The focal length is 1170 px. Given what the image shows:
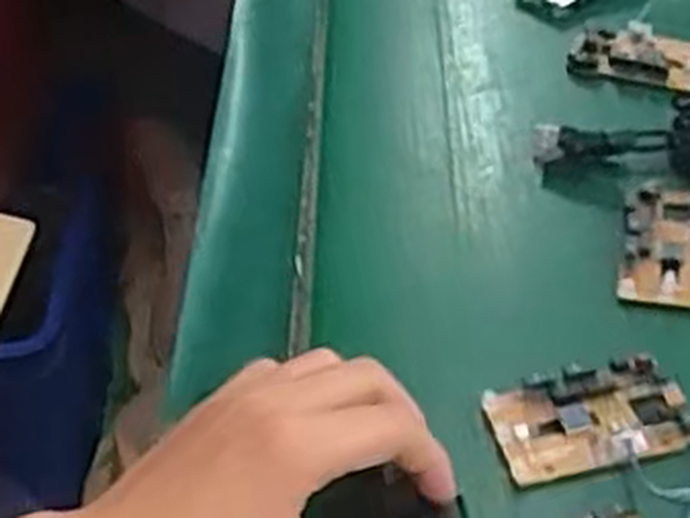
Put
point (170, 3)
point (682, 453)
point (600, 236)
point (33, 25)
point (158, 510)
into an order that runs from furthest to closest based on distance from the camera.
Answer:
1. point (33, 25)
2. point (170, 3)
3. point (600, 236)
4. point (682, 453)
5. point (158, 510)

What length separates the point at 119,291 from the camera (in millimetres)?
1370

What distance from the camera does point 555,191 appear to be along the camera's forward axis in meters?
0.59

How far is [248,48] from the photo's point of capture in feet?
2.30

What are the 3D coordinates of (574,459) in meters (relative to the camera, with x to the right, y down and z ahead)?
(0.090, 0.078, 0.460)

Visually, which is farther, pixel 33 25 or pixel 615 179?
pixel 33 25

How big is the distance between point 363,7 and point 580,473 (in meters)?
0.40

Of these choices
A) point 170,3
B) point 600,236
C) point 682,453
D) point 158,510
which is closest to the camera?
point 158,510

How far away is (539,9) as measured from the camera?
2.401 feet

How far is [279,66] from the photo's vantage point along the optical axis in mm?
692

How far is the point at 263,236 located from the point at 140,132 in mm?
847

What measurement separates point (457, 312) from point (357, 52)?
234 mm

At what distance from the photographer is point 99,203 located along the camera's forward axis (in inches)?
54.40

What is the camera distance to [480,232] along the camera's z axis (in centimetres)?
58.0

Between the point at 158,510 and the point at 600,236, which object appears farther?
the point at 600,236

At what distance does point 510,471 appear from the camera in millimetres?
457

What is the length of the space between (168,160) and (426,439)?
0.99 metres

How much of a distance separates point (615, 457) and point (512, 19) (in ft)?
1.18

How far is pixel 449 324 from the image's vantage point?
53.7 cm

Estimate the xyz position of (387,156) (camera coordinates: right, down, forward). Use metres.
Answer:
(0.023, -0.055, 0.630)

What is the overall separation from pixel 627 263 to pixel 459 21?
24.3 centimetres

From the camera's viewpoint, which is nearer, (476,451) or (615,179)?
(476,451)

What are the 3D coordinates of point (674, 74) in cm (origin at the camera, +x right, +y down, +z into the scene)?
(18.5, -10.3, 65.5)
